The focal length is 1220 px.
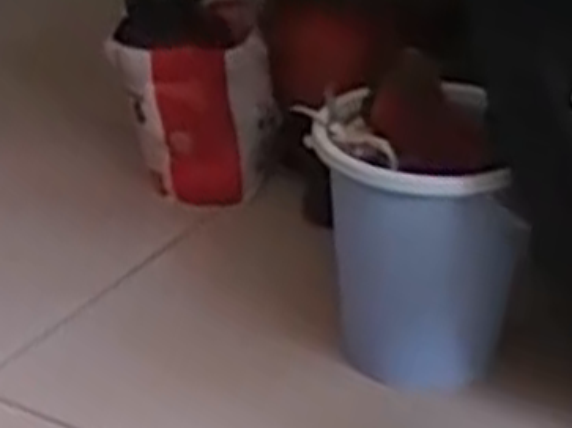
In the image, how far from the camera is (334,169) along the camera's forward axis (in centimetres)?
128.0

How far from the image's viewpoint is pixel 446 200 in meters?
1.194

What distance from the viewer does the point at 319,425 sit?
1.235 m

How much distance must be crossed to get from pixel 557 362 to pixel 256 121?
60.4 centimetres

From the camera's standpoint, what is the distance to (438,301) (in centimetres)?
126.9

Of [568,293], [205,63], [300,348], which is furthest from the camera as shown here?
[205,63]

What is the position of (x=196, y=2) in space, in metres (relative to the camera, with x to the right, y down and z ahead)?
(-0.120, -0.284, 1.652)

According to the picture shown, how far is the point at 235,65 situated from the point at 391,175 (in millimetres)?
529

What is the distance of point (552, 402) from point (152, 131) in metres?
0.672

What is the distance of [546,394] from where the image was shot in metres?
1.290

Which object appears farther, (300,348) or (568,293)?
(300,348)

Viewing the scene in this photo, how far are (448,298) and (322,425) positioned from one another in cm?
18.4

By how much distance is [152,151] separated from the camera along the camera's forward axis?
169.0cm

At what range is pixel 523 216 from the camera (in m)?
1.209

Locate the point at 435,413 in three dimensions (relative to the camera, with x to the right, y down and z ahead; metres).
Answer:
(0.154, 0.205, 1.249)

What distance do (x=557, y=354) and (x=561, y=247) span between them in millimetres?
145

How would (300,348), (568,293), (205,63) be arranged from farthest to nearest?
(205,63), (300,348), (568,293)

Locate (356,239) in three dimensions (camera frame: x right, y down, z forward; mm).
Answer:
(76, 28, 1303)

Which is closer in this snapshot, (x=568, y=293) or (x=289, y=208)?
(x=568, y=293)

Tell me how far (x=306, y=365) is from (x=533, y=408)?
24.9 centimetres

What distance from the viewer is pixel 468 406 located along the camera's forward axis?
1263 millimetres

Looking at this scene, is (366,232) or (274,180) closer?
(366,232)

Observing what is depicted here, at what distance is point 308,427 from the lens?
1243 mm
